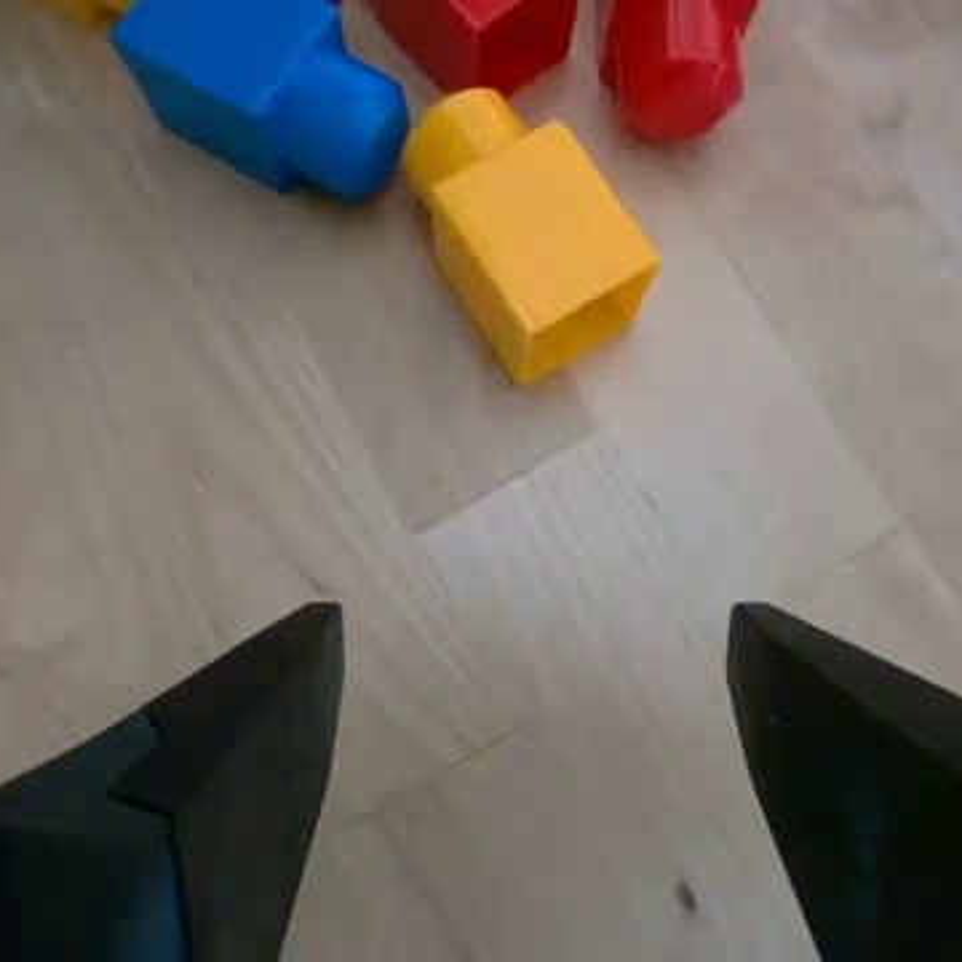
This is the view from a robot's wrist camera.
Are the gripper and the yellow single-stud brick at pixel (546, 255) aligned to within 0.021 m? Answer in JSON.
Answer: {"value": false}
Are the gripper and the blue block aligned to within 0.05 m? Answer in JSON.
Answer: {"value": false}
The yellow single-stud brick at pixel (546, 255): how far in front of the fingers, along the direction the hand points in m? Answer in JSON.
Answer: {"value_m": 0.078}
